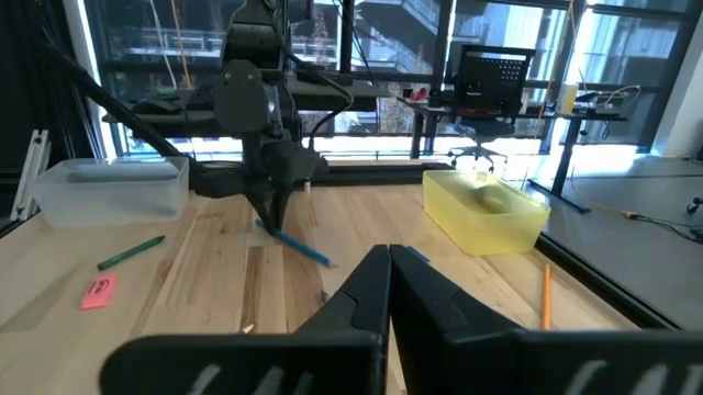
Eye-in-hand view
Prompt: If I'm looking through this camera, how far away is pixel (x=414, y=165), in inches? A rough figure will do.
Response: ~33 in.

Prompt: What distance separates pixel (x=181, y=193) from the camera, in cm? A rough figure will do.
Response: ~57 cm.

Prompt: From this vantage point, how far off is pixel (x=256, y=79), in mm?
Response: ~375 mm.

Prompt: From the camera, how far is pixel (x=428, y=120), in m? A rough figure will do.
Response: ~3.20 m.

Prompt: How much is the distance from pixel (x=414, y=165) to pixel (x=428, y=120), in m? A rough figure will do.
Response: ~2.50 m.

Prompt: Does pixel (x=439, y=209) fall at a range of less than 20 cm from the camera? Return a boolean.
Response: False

